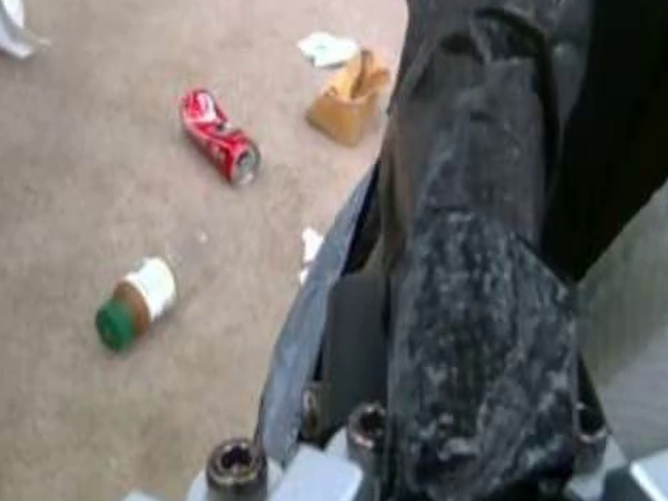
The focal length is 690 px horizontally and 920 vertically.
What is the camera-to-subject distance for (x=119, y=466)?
2.342ft

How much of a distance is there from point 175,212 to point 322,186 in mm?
238

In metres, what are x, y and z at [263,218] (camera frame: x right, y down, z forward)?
(-0.102, -0.036, 1.017)

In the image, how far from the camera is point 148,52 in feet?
4.057

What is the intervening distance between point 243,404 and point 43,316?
244 millimetres

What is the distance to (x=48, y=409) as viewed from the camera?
735 mm

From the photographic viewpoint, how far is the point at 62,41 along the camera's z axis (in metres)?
1.188

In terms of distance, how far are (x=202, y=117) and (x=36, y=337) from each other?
0.376m

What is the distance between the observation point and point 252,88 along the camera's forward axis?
4.081ft

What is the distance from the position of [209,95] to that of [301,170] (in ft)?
0.549

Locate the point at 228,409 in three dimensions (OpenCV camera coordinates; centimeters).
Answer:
(-11.9, 13.5, 78.5)

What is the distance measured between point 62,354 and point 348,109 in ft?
1.838

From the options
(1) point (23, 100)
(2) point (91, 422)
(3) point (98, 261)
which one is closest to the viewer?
(2) point (91, 422)

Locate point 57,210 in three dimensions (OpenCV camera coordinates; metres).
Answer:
(-0.363, -0.039, 0.926)

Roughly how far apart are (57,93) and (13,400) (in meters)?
0.475

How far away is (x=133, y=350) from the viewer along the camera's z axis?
0.810 meters

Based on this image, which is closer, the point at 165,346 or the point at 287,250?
the point at 165,346

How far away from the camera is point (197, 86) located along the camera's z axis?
1.200 m

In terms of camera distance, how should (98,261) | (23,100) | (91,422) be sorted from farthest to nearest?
(23,100) > (98,261) > (91,422)

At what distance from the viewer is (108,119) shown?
1.078 meters

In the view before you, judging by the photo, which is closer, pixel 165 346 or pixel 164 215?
pixel 165 346

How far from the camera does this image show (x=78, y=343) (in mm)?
800
